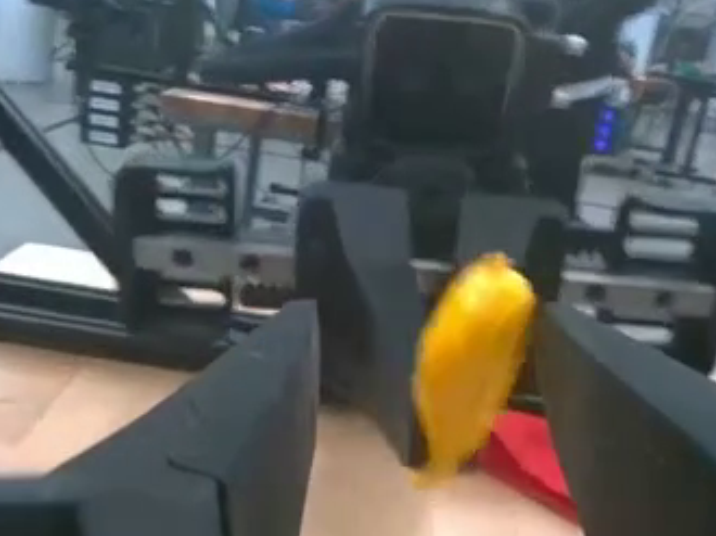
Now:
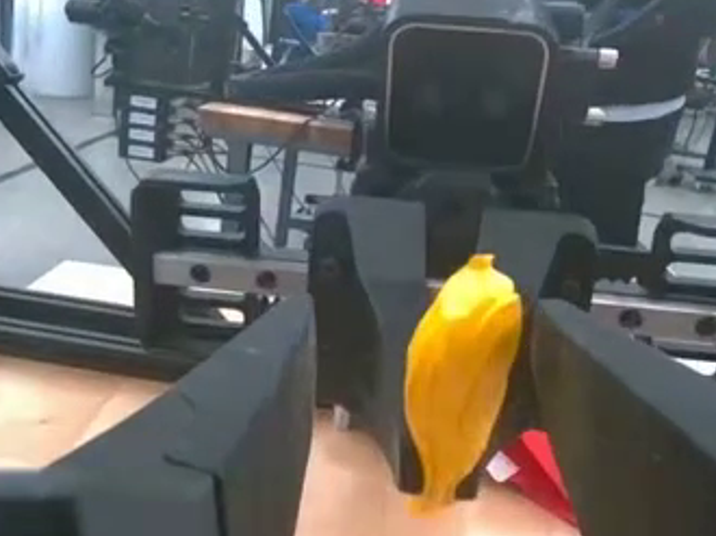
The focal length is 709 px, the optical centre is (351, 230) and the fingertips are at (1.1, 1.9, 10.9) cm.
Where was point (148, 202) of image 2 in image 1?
[127, 186]
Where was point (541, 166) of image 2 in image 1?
[510, 149]
